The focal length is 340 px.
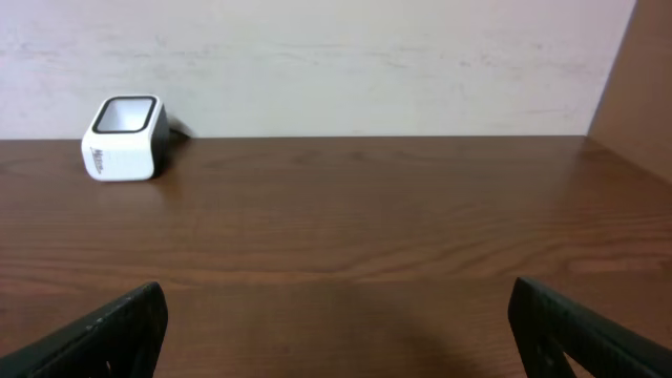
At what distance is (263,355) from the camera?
0.827ft

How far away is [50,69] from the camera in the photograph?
0.523m

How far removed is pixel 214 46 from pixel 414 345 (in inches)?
19.18

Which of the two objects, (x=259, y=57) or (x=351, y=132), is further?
(x=351, y=132)

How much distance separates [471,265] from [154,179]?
419 mm

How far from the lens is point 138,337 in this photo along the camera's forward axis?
0.082m

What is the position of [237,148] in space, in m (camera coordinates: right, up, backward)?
(-0.156, 0.064, -0.560)

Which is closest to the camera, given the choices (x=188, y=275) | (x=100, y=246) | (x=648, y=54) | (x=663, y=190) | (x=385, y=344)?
(x=385, y=344)

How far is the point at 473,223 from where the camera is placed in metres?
0.395

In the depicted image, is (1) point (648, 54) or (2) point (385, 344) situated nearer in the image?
(2) point (385, 344)

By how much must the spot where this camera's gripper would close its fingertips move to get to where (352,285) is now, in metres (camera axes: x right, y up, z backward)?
(0.018, -0.055, -0.218)

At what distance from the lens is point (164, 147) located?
0.519 metres

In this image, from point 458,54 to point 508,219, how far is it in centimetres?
28.6

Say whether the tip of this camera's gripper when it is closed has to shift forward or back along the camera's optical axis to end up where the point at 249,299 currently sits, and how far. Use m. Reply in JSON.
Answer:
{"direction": "forward", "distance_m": 0.201}

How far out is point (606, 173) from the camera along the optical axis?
508 mm

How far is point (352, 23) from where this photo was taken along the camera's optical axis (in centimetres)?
50.9

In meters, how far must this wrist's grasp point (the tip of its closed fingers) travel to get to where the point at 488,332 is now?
0.231

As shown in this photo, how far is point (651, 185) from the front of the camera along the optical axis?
479 mm

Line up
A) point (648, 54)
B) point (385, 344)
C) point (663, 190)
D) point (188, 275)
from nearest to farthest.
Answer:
point (385, 344) < point (188, 275) < point (663, 190) < point (648, 54)

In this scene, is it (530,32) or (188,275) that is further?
(530,32)

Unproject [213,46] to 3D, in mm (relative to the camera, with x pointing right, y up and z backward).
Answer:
(-182, 215, -516)

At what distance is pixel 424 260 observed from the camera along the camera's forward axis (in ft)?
1.116

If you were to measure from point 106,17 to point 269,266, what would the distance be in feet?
1.470

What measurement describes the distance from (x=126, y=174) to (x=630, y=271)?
1.936ft

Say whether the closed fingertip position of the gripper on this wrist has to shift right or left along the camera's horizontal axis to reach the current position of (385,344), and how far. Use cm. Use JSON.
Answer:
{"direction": "right", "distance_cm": 4.1}

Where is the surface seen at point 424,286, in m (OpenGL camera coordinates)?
(0.084, -0.090, -0.312)

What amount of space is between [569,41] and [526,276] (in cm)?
43.1
